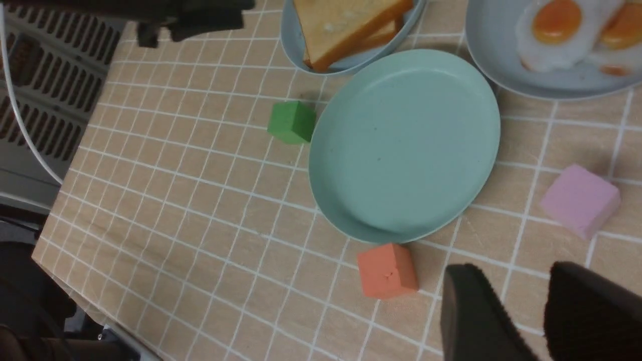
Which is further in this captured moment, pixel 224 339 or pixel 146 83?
pixel 146 83

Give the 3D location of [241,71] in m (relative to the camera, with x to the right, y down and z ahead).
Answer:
(-0.118, -0.155, 0.603)

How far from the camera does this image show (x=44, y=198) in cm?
96.7

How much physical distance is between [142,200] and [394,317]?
413 millimetres

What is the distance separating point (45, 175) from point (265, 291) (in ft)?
2.416

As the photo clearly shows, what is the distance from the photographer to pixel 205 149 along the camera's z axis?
593 millimetres

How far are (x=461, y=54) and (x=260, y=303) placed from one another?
1.028 ft

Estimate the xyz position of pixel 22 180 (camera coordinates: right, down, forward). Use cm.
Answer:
(-62.5, -1.7, 92.6)

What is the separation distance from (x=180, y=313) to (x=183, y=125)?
25.9 centimetres

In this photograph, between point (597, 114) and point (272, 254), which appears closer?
point (597, 114)

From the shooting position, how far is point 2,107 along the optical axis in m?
0.873

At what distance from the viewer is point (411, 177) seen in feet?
1.364

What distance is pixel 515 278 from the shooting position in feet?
1.127

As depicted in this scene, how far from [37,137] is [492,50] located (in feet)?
2.948

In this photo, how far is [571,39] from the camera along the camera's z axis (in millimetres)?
364

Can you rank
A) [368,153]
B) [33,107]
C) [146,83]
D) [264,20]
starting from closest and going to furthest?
[368,153] → [264,20] → [146,83] → [33,107]

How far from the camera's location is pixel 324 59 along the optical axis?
1.654 ft

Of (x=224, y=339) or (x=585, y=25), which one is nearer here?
(x=585, y=25)

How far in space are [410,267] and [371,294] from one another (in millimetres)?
41

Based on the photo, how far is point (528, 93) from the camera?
0.366m

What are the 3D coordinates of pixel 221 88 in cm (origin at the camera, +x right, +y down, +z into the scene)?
(-14.8, -13.6, 61.6)

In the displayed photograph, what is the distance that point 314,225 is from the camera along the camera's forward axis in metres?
0.461

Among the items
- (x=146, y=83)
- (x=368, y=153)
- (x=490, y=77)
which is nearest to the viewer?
(x=490, y=77)
